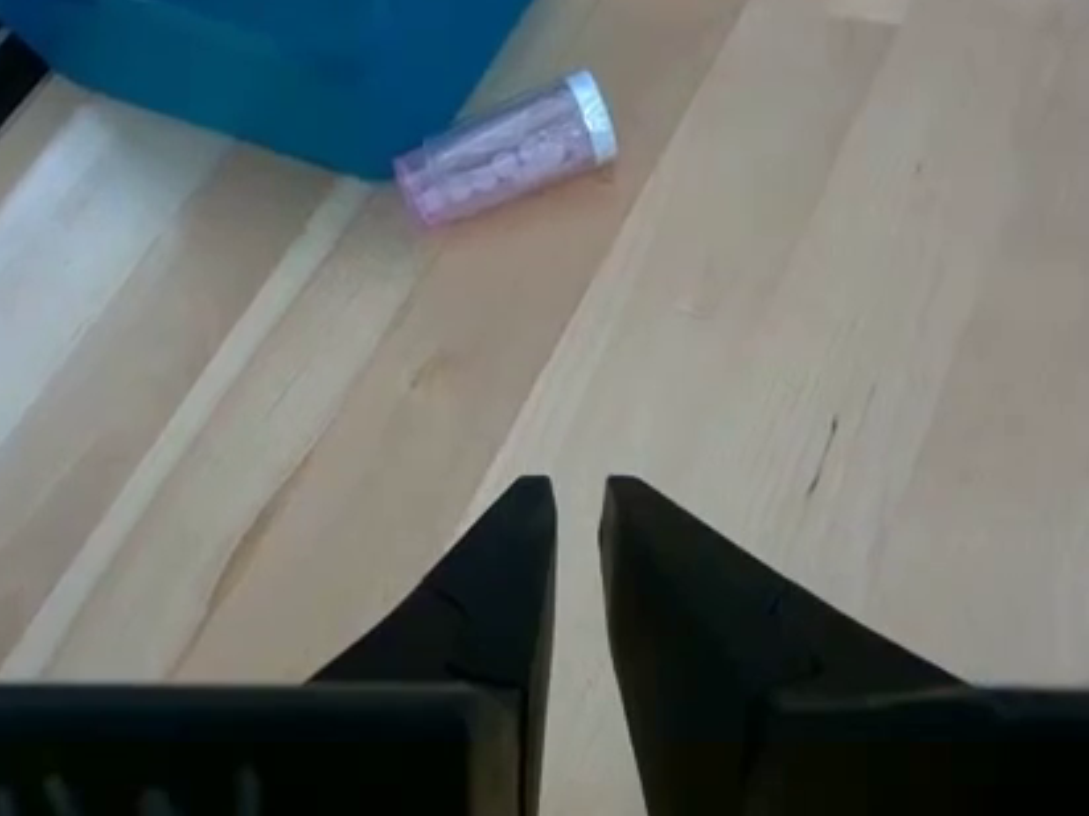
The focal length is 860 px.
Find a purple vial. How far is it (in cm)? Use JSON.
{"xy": [506, 149], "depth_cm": 24.6}
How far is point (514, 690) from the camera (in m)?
0.060
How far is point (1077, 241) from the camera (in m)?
0.220
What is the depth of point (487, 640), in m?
0.066
